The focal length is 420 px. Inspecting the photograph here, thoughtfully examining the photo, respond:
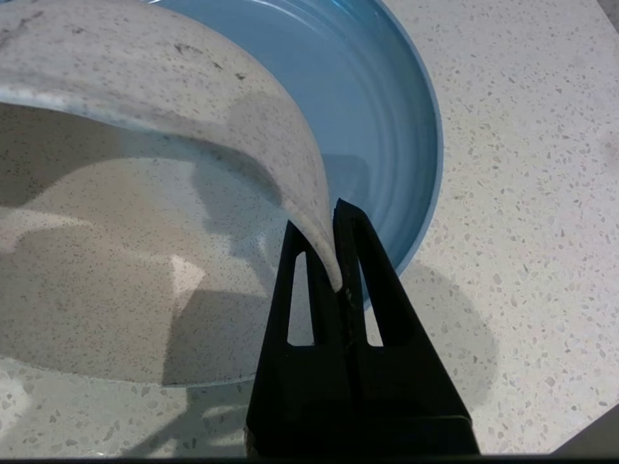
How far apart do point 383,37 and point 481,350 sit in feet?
0.53

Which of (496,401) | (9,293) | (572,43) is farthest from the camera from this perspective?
(572,43)

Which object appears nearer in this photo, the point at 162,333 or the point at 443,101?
the point at 162,333

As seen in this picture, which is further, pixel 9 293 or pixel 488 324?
pixel 488 324

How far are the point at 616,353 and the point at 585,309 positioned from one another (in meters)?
0.03

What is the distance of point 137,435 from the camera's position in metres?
0.16

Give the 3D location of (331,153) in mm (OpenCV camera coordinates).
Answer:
(10, -39, 208)

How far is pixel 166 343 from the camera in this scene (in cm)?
16.5

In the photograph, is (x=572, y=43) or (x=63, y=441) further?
(x=572, y=43)

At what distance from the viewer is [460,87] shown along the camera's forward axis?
9.80 inches

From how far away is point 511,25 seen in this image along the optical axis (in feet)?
0.90

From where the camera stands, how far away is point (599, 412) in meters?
0.21

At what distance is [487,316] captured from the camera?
210 mm

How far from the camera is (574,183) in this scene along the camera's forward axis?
24.8 centimetres

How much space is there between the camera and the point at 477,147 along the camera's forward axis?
23.9 centimetres

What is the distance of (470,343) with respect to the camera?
20.4cm

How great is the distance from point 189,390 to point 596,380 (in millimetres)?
201

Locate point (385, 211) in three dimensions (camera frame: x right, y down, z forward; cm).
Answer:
(3.6, -1.0, 20.2)

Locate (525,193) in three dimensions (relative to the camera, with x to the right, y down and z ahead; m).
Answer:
(0.120, -0.022, 0.238)

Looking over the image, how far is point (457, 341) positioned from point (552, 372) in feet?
0.18

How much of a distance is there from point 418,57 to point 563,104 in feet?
0.40

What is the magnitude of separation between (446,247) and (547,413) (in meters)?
0.09

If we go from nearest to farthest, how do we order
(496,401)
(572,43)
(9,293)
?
(9,293), (496,401), (572,43)
